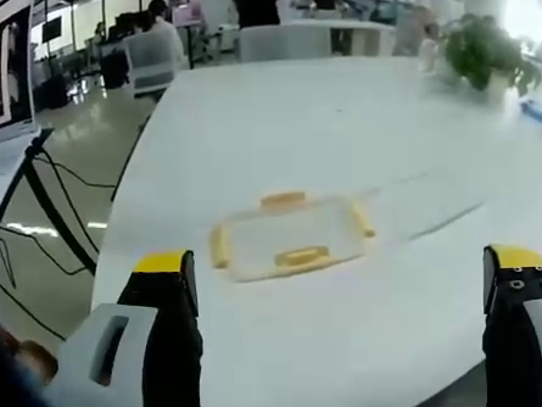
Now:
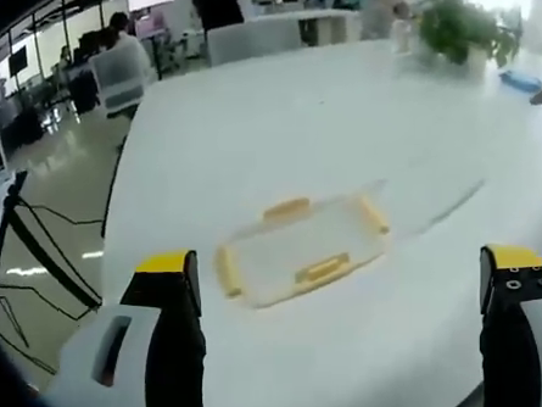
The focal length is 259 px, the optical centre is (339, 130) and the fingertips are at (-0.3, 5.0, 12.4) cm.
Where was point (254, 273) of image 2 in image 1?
[242, 251]
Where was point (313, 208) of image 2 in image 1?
[307, 204]
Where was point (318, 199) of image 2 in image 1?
[314, 196]
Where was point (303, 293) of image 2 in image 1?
[285, 275]
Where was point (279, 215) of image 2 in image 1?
[275, 204]
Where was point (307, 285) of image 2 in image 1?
[288, 269]
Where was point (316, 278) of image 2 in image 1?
[296, 264]
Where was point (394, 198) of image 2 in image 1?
[388, 205]
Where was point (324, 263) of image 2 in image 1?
[303, 251]
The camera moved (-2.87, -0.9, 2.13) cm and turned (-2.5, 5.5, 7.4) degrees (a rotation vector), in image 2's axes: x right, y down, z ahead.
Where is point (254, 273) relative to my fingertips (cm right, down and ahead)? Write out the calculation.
Match in image 1: (242, 251)
Lens distortion: too large to triangulate
Estimated depth ≈ 24.6 cm
Right of the camera ≈ -9.5 cm
Down from the camera ≈ 15.9 cm
From the fingertips = (right, down, depth) - fingertips = (-9.5, 15.9, 24.6) - (-0.3, 5.0, 12.4) = (-9.2, 10.9, 12.2) cm
Between the fingers? no
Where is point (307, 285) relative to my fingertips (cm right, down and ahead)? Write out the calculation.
Match in image 1: (288, 269)
Lens distortion: large, but it has little effect on this depth
Without the rotation = (288, 269) rotated by (2.5, -5.5, -7.4) degrees = (281, 264)
Disparity in x = 281 - 307 = -26 px
Pixels from centre = 281 - 339 = -58 px
Depth = (focal length × move right - pixels from centre × move ahead) / disparity = (259 × (-2.87) - (-58) × 2.13) / (-26) = (-743.33 - (-123.54)) / (-26) = -619.79 / (-26) = 23.8 cm
Right of the camera ≈ -3.4 cm
Down from the camera ≈ 16.5 cm
From the fingertips = (right, down, depth) - fingertips = (-3.4, 16.5, 23.8) - (-0.3, 5.0, 12.4) = (-3.1, 11.5, 11.4) cm
Between the fingers? no
